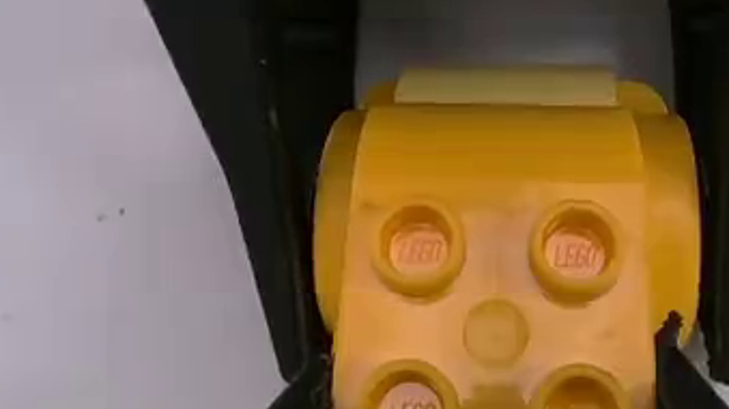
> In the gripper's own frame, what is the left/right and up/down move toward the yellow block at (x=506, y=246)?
right by 0.001 m; up by 0.019 m
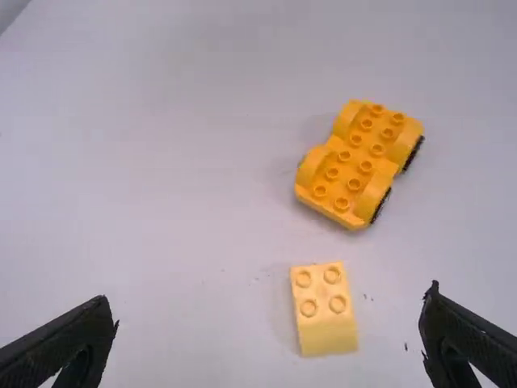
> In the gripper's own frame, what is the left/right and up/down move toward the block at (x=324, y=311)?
right by 0.032 m; down by 0.061 m
